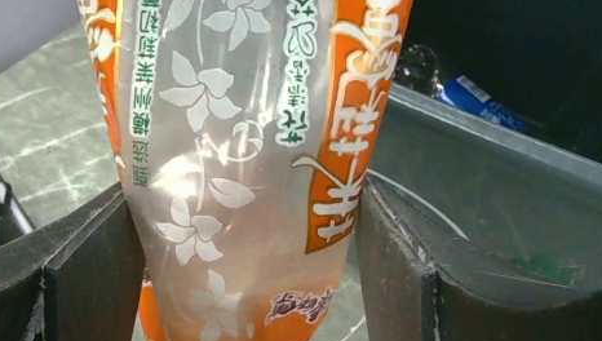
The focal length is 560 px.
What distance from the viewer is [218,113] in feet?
0.359

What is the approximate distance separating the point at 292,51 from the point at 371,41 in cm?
1.6

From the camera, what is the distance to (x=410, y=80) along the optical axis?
21.36 inches

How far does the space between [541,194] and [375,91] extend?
135 millimetres

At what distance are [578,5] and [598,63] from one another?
61 mm

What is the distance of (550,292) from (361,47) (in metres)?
0.058

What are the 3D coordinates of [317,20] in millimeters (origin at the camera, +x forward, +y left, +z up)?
(106, -3, 29)

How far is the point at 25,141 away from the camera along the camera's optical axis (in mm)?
620

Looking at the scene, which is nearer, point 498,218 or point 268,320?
point 268,320

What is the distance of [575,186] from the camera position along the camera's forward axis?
0.203 m

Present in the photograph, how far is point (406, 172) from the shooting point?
0.901ft

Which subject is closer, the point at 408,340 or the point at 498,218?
the point at 408,340

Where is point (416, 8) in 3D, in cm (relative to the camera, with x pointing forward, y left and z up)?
(52.9, -11.0, 15.5)

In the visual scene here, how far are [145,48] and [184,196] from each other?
0.031 metres

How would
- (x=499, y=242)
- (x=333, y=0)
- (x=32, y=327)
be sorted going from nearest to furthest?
(x=32, y=327) → (x=333, y=0) → (x=499, y=242)

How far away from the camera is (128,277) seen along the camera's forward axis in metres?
0.123

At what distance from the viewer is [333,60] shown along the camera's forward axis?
109mm

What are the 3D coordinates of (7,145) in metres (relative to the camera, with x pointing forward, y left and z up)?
(0.619, 0.334, 0.029)

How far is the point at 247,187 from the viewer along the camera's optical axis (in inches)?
4.52

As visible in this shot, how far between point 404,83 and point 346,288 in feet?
0.667

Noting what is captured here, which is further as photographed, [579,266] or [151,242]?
[579,266]

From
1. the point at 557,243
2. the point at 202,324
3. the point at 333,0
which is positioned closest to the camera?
the point at 333,0

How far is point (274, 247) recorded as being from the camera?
12.3 cm
